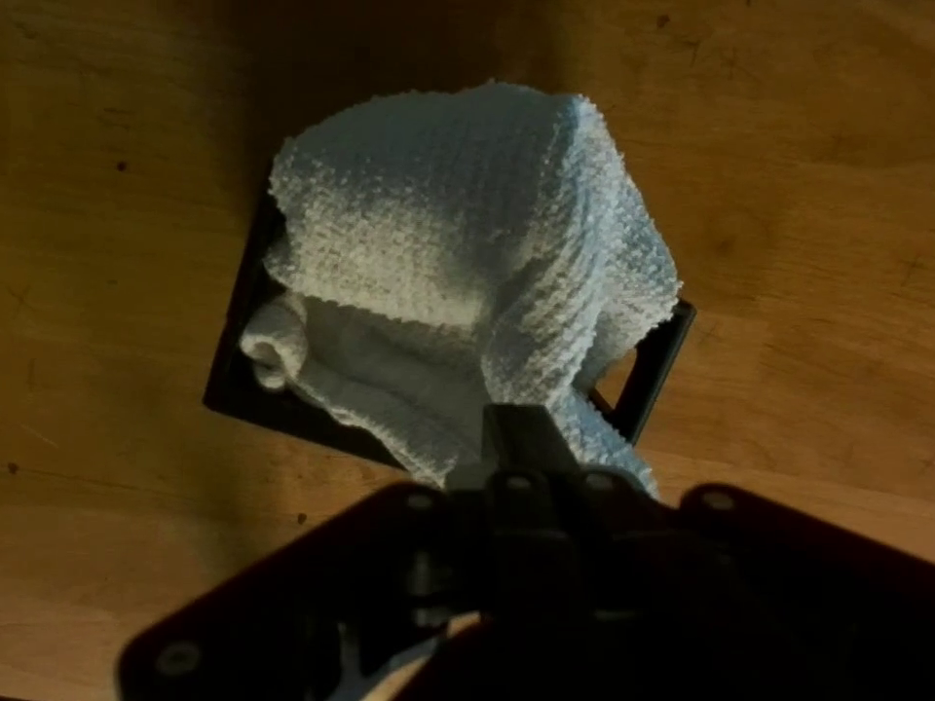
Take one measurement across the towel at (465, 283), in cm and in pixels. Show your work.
Physical size ≈ 12.1 cm
Endpoints: (262, 259), (672, 308)
Size in the image = √((672 − 262)² + (308 − 259)²) = 413 px
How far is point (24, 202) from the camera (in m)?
0.336
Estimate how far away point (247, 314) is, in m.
0.220
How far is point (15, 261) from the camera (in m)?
0.344
